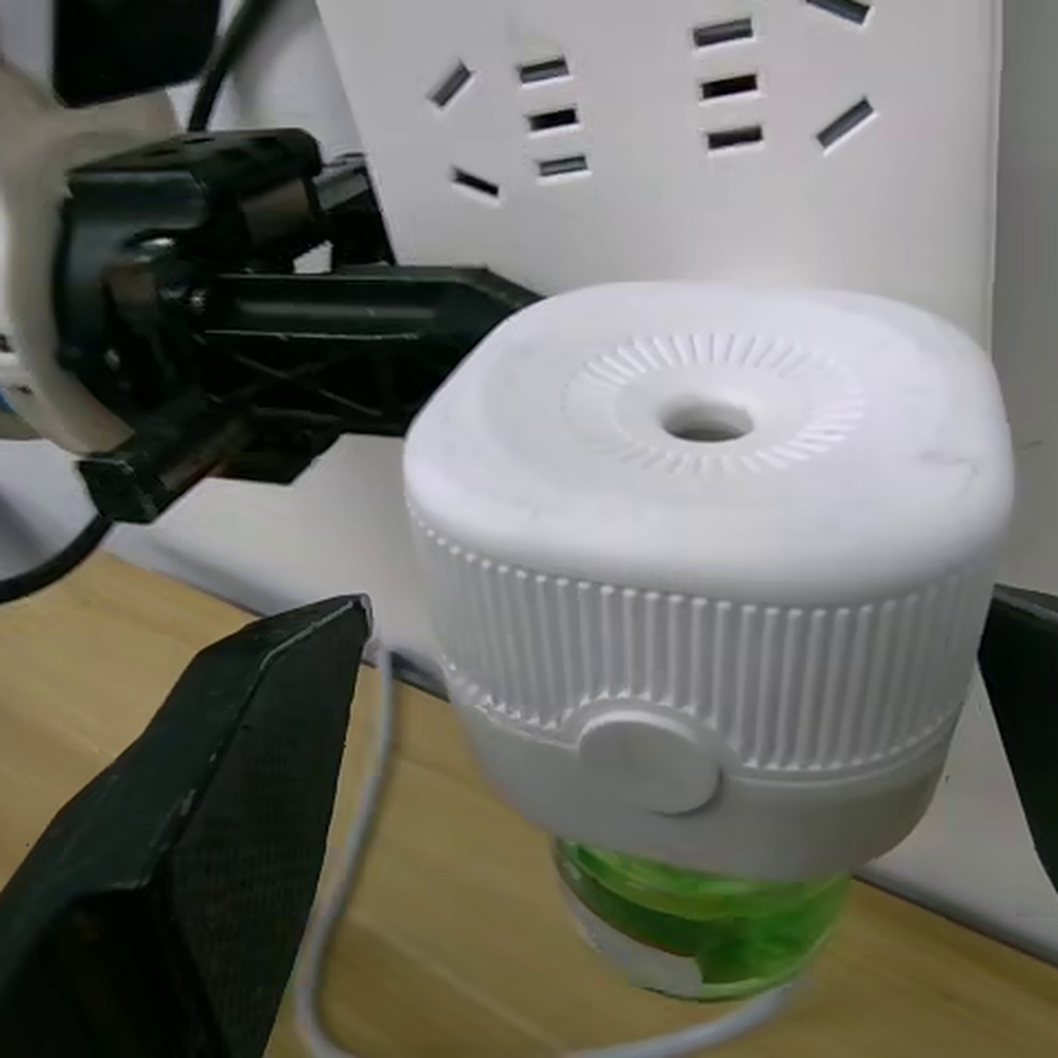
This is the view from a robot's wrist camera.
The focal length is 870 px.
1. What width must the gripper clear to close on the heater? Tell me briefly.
Probably around 5 cm.
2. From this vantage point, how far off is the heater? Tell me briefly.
Somewhere near 7 cm.
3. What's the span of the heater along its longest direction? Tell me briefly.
Probably 9 cm.
